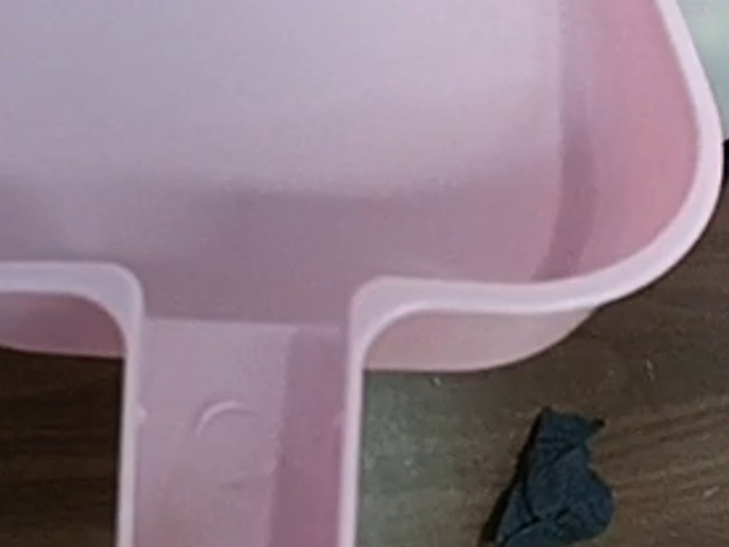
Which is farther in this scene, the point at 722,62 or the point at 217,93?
the point at 722,62

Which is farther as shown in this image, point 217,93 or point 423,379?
point 423,379

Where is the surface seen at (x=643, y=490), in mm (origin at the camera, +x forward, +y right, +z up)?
(331, 110, -85)

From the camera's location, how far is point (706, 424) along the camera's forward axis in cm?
35.1

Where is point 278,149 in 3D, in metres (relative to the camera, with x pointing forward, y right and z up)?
(0.150, -0.015, 0.021)

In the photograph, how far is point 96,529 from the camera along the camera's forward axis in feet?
0.872

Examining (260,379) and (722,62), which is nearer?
(260,379)

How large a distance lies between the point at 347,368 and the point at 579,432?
0.828ft

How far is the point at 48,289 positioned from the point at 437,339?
0.045 meters

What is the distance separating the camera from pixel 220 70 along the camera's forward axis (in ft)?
0.500

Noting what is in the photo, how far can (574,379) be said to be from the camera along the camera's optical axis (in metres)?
0.338

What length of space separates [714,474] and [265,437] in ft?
0.993

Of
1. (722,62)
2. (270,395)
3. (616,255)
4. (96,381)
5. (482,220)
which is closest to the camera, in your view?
(270,395)

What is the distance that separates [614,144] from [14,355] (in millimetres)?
209

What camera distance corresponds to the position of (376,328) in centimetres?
9.6

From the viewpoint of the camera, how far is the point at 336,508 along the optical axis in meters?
0.089

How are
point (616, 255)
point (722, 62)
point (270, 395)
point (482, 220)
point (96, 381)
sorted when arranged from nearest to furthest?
point (270, 395), point (616, 255), point (482, 220), point (96, 381), point (722, 62)

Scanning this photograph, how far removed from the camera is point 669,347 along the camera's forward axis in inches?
14.06

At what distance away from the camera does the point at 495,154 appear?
6.04 inches

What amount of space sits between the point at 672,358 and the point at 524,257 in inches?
9.26

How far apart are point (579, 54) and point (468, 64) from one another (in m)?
0.021

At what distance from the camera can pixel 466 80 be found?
0.157 m

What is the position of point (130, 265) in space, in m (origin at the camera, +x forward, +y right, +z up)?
(0.141, -0.038, 0.001)
